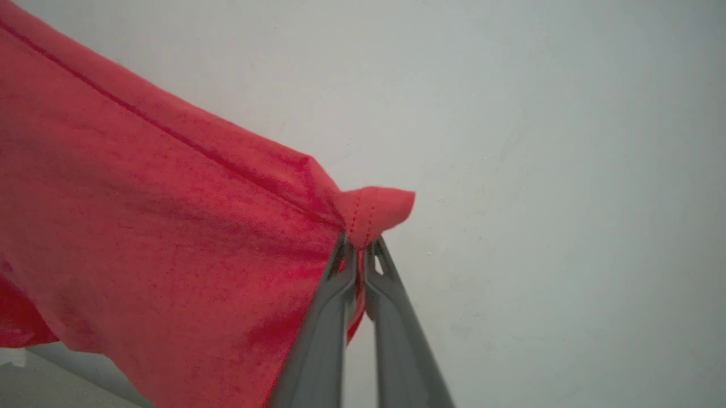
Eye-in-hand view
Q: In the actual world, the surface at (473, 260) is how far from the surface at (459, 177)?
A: 8.5 cm
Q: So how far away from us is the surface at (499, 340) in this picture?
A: 28.7 cm
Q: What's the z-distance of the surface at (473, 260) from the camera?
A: 26.6 cm
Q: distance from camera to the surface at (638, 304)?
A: 27.0 cm
